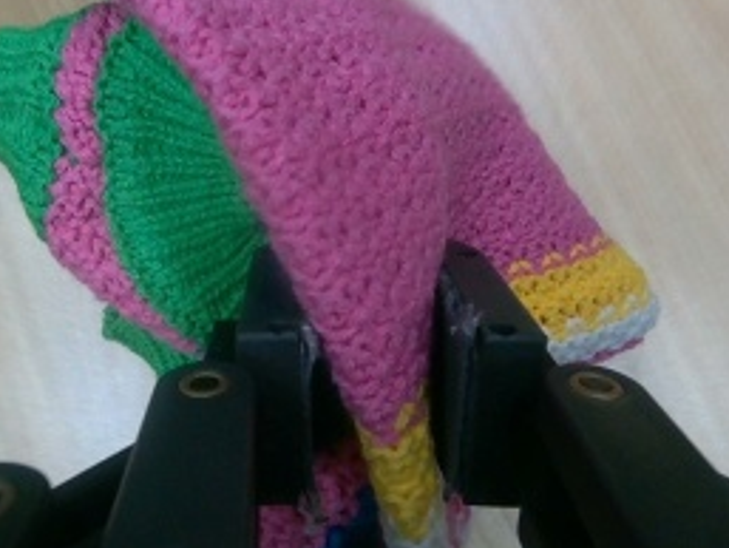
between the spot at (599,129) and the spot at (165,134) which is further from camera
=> The spot at (599,129).
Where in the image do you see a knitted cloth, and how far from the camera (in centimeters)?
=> (370,177), 8 centimeters
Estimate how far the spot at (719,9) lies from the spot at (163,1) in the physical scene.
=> Approx. 20 centimeters.
